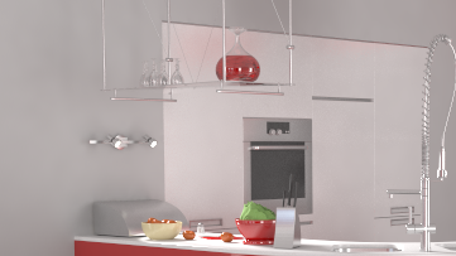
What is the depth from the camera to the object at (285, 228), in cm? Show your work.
Opposite edges: (287, 207), (287, 248)
True span across the view ≈ 18.6 cm
Apparent span = 248 - 207 = 41 px
Focal length ≈ 1120 px
Depth = focal length · true span / apparent span = 1120 · 18.6 / 41 = 508.1 cm
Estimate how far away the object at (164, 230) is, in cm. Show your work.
Opposite edges: (143, 230), (181, 229)
True span across the view ≈ 19.2 cm
Apparent span = √((181 - 143)² + (230 - 229)²) = 38 px
Depth = focal length · true span / apparent span = 1120 · 19.2 / 38 = 565.9 cm
